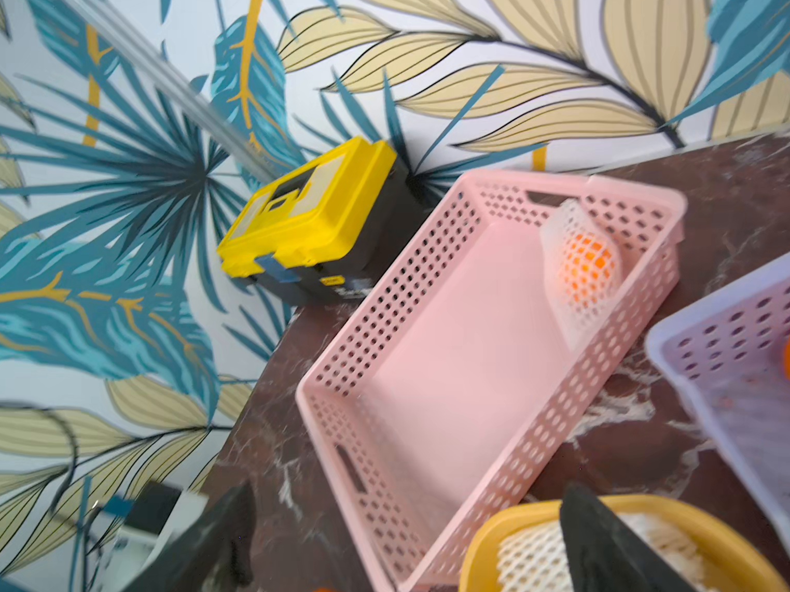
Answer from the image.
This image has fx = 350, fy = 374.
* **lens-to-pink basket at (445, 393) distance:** 39.1 cm
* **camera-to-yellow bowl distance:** 16.6 cm
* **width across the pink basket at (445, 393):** 35.2 cm
